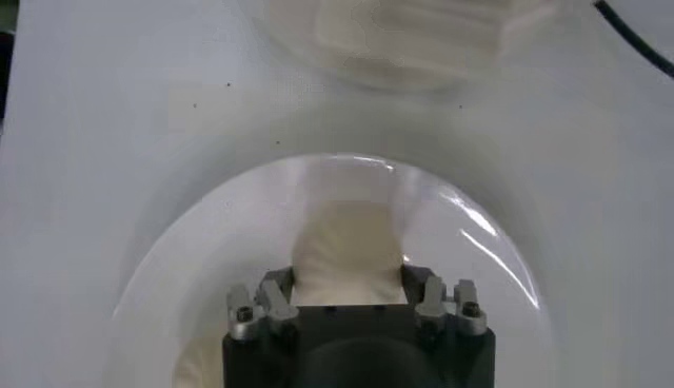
Tell me the distance between the camera and the surface at (628, 227). Report lengths in inches. No need to be exact.

11

depth of the surface at (244, 254)
Report lengths in inches. No need to be exact.

10

How far into the scene is the surface at (432, 264), counting from the camera? Report lengths in inches. No need to be exact.

11

Check: the surface at (139, 161) nearer than 20 inches to camera?

Yes.

I'd like the distance from the camera to the surface at (226, 21). Report lengths in inches. No need to be exact.

11

how far is it the surface at (432, 264) to the surface at (139, 161)
Report lengths in inches. No need to be exact.

9

If I'm looking through this camera, how far away is the surface at (235, 70)? Report lengths in inches. No need to be exact.

11

